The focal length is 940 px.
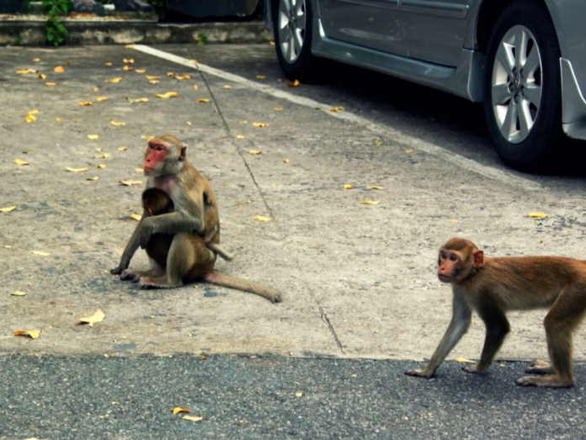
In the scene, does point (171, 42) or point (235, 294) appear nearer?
point (235, 294)

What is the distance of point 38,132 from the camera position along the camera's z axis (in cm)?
730

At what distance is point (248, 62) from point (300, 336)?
6989 millimetres

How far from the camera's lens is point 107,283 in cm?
460

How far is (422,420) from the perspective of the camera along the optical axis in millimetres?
3307

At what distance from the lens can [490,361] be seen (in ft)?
12.0

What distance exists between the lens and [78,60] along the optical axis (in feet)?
34.2

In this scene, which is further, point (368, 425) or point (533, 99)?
point (533, 99)

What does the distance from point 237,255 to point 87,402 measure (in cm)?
182

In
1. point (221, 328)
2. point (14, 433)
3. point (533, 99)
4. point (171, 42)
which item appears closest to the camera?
point (14, 433)

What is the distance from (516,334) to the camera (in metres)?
4.13

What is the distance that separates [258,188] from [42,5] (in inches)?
271

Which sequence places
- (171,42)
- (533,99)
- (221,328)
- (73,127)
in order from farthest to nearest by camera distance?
(171,42)
(73,127)
(533,99)
(221,328)

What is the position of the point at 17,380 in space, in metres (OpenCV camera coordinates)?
(-1.02, 0.60, 3.49)

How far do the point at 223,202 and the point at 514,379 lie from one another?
2.67 m

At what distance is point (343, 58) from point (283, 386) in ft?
16.9

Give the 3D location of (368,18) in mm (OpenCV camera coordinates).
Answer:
(625, -1665, 7744)

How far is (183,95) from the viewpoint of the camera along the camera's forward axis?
28.5 feet

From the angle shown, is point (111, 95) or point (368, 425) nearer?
point (368, 425)

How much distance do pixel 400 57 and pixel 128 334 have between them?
4.19 m

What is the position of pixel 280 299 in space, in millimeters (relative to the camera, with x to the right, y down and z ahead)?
(-57, 372, 4387)

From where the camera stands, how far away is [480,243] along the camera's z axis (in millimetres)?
5145

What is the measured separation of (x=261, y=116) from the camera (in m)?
7.99
